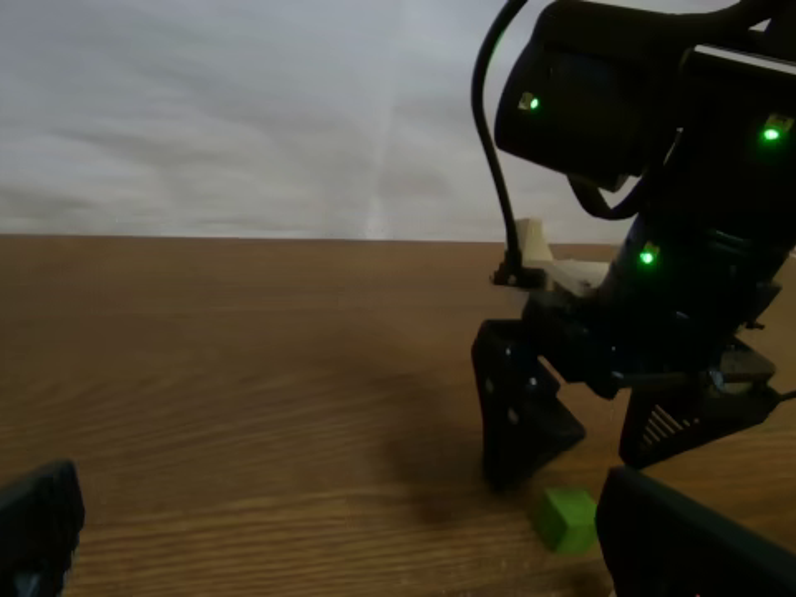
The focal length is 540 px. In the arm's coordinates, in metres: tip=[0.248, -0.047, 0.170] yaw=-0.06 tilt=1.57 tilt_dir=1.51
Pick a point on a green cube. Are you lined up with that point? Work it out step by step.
Green cube: at (567, 518)
Spot straight below the gripper: below the image
Error right in the image ≈ 0.149 m
Error up in the image ≈ 0.157 m
Image right, in the arm's axes = (cos(yaw), sin(yaw)) = (cos(-0.06), sin(-0.06)) = (0.998, -0.060)
Image up, in the arm's axes = (-sin(yaw), cos(yaw)) = (0.060, 0.998)
Move = error right * image right + error up * image up = 0.149 * (0.998, -0.060) + 0.157 * (0.060, 0.998) = (0.158, 0.148) m
Target = tip + move = (0.248, -0.047) + (0.158, 0.148) = (0.406, 0.101) m
Distance to move = sqrt(0.158^2 + 0.148^2) = 0.216 m
Lined up (within 0.02 m)? 0.216 >= 0.02, so no
